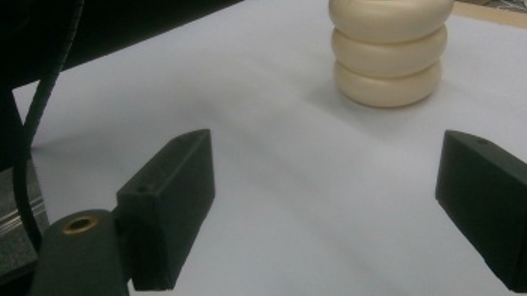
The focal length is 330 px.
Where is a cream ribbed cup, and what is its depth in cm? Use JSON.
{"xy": [389, 32], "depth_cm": 24.9}
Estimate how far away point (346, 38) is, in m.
0.279
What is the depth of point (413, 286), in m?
0.179
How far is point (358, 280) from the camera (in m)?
0.186
